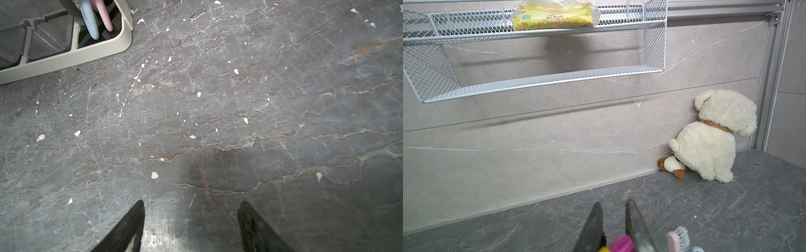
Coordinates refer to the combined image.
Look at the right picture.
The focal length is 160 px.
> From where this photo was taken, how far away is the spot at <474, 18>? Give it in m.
0.320 m
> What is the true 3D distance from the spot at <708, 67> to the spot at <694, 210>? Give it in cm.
37.5 cm
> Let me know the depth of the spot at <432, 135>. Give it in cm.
39.5 cm
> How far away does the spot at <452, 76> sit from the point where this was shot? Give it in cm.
33.7 cm
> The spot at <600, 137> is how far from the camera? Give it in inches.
18.2 in
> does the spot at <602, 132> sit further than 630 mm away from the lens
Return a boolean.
false
